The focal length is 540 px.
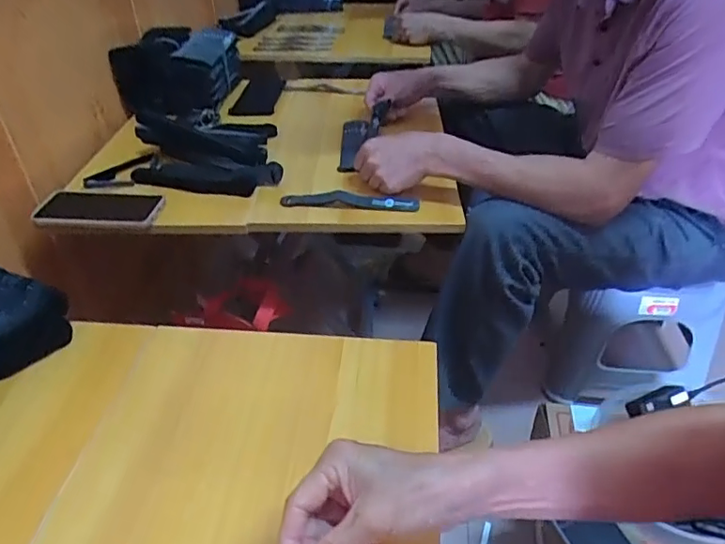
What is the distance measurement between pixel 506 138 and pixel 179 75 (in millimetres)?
680

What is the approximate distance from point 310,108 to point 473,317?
25.04 inches

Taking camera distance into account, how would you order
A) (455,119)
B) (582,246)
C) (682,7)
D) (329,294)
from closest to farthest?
(682,7) → (582,246) → (455,119) → (329,294)

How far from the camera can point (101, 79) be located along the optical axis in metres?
0.962

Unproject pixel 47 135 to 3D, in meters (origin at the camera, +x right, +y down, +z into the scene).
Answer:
(-0.487, -0.211, 0.828)

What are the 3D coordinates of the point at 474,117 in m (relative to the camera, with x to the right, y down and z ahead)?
(0.219, -0.301, 1.043)

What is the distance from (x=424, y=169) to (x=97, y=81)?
0.624 metres

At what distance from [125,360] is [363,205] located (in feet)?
1.206

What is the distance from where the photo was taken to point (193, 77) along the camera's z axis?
949 mm

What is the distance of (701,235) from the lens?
2.676 ft

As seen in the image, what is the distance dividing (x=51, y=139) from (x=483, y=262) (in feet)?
2.244

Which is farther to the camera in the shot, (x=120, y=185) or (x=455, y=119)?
(x=455, y=119)

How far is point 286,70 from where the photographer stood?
1.485m

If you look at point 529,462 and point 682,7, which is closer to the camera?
point 529,462

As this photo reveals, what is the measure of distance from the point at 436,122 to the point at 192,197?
0.479 metres

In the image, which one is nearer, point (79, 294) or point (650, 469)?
point (650, 469)

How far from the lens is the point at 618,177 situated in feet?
2.243

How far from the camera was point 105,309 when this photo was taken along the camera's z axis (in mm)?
1154

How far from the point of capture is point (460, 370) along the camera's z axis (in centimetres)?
83.4

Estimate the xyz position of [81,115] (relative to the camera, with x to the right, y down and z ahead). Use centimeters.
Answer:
(-46.9, -26.1, 89.4)

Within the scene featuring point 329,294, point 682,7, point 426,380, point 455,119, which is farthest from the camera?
point 329,294

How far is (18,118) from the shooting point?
0.776 meters

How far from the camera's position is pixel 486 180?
0.720m
